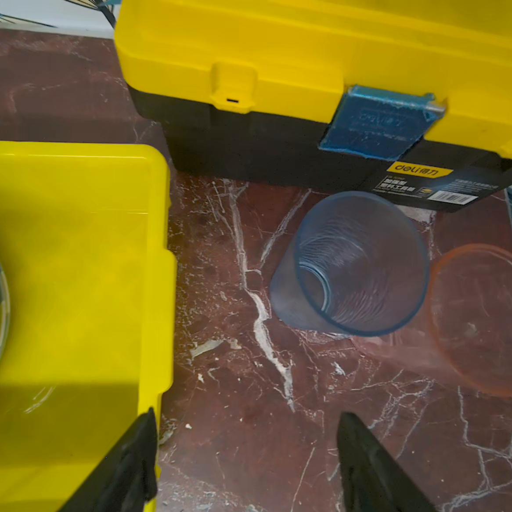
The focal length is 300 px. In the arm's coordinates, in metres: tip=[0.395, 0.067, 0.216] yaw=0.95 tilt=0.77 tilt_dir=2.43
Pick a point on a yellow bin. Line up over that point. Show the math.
Yellow bin: at (66, 207)
Where the gripper would land: (222, 379)
Gap right in the picture: about -0.155 m
Gap up in the picture: about 0.152 m
Picture right, in the arm's axes = (cos(yaw), sin(yaw)) = (cos(0.95), sin(0.95)) = (0.582, 0.813)
Picture up, in the arm's axes = (-sin(yaw), cos(yaw)) = (-0.813, 0.582)
Move = gap right * picture right + gap up * picture up = -0.155 * (0.582, 0.813) + 0.152 * (-0.813, 0.582) = (-0.214, -0.038) m
Target = tip + move = (0.395, 0.067) + (-0.214, -0.038) = (0.181, 0.029) m
Length of the move = sqrt((-0.214)^2 + (-0.038)^2) = 0.217 m
Lined up to begin with (within 0.02 m)? 0.217 >= 0.02, so no
